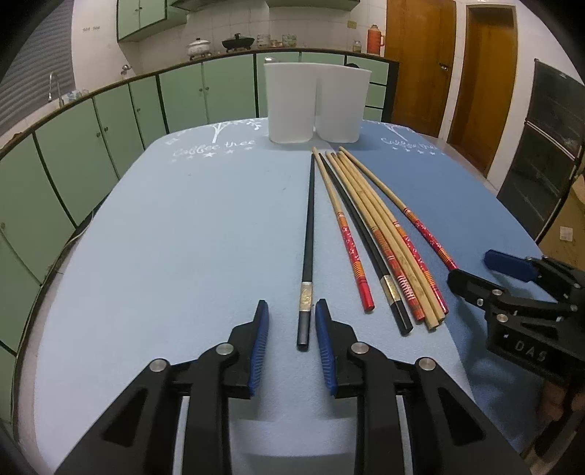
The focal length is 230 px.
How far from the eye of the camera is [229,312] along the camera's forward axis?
4.96 inches

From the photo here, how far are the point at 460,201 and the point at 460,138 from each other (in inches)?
111.97

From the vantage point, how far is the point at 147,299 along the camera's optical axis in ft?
0.42

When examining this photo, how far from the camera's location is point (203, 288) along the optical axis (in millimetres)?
137

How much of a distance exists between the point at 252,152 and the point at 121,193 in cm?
18.7

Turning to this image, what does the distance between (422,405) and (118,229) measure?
0.863 feet

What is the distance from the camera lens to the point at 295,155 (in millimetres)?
269

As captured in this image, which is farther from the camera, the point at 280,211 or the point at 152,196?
the point at 152,196

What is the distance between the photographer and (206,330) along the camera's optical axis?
117 mm

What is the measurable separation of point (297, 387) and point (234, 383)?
0.05 m

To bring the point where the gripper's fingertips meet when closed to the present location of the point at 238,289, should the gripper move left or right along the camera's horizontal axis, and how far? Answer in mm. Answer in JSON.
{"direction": "left", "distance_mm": 34}

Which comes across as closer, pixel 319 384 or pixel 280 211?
pixel 319 384

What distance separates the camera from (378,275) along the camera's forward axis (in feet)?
0.47

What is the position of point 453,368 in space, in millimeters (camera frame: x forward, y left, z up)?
(95, -97, -72)

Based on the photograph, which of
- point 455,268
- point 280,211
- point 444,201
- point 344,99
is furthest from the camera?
point 344,99

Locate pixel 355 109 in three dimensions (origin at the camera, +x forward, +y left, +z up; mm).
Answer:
(270, -92, 201)

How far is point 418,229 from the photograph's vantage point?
0.18 m

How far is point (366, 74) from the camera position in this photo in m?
0.23

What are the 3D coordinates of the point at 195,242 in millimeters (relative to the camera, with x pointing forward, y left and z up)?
(165, 76, 5)

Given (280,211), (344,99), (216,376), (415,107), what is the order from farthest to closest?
(415,107), (344,99), (280,211), (216,376)

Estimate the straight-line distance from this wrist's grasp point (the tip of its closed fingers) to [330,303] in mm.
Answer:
23

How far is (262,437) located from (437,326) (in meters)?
0.12

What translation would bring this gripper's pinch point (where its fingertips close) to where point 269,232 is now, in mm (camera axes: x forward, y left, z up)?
(41, 18, 47)

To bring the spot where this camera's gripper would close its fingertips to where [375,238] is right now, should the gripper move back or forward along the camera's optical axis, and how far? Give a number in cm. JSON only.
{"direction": "forward", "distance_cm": 3.6}

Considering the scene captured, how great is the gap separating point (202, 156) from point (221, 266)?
20.4 cm

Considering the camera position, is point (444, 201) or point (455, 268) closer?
point (455, 268)

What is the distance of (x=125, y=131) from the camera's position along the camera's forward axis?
1148 millimetres
